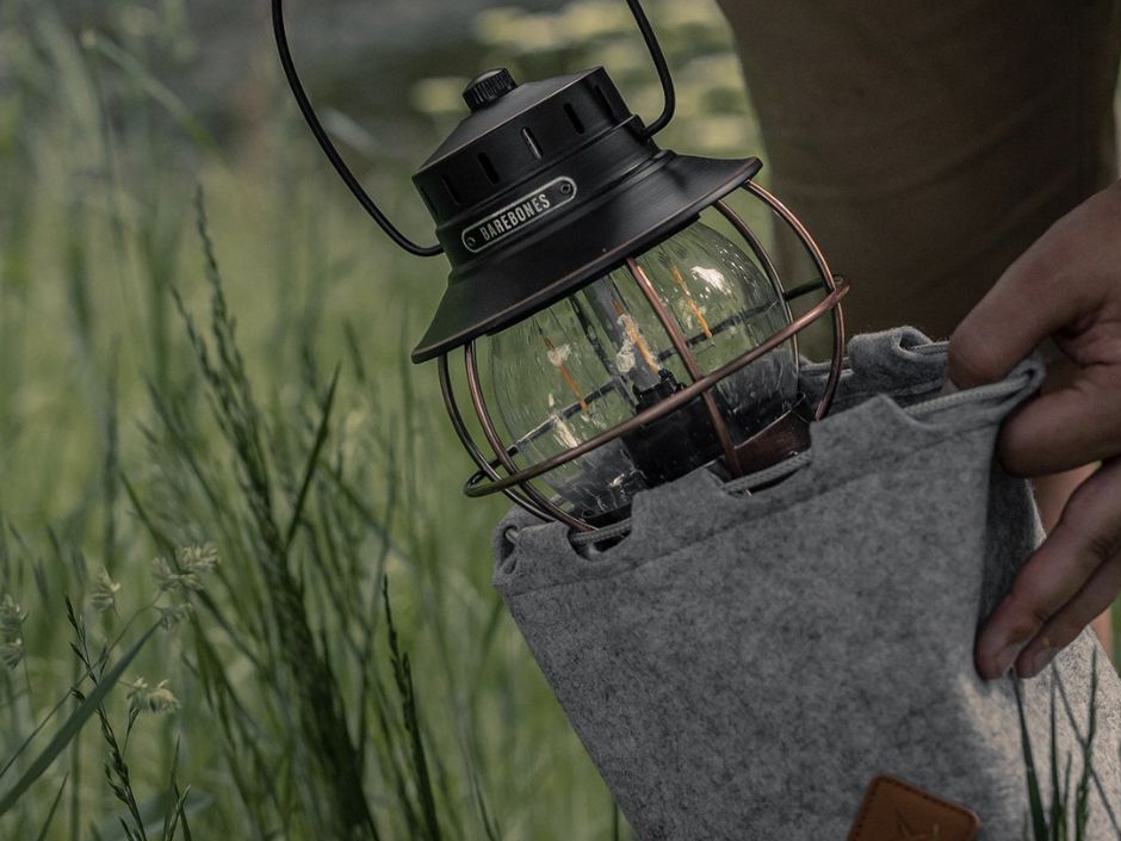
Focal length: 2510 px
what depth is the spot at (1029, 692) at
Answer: 85.7 cm
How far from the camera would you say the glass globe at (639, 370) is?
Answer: 91.2 cm
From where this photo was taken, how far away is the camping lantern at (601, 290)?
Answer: 91.4 cm
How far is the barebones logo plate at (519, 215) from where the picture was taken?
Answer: 84.8 cm
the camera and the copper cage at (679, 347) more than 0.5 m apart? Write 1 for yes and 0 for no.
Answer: 1
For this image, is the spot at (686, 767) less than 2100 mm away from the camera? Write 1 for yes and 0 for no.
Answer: 1
